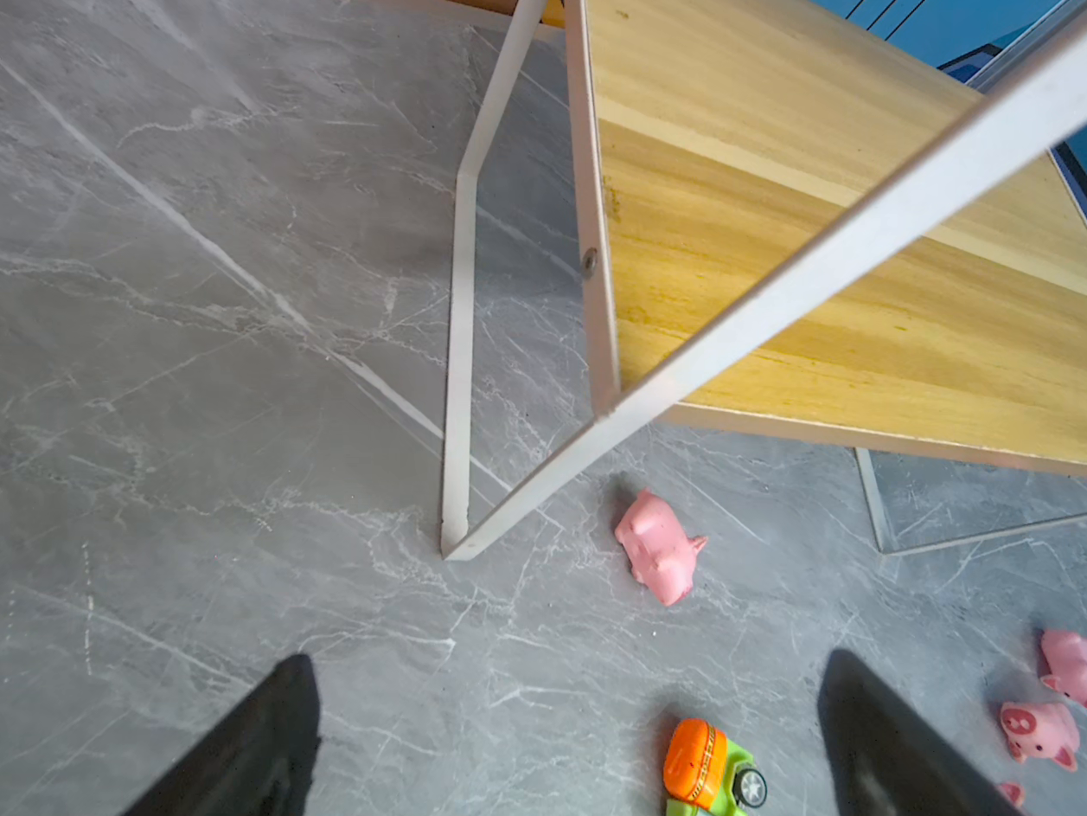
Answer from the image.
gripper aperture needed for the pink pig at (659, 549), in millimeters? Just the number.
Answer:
41
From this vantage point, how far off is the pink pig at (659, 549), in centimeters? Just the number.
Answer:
27.1
